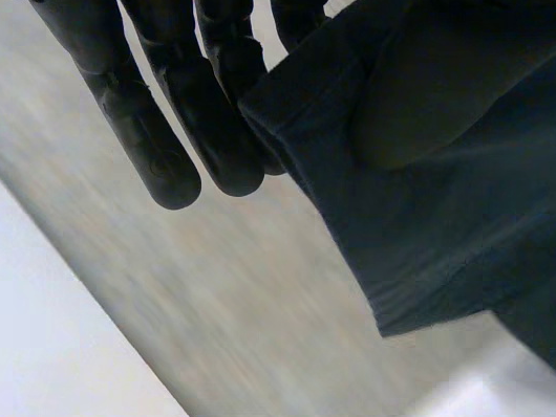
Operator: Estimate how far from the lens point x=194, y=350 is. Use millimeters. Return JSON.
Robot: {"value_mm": 631}
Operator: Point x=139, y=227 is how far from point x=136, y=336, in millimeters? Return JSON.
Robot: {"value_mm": 168}
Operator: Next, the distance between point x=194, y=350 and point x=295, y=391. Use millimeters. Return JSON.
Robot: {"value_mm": 164}
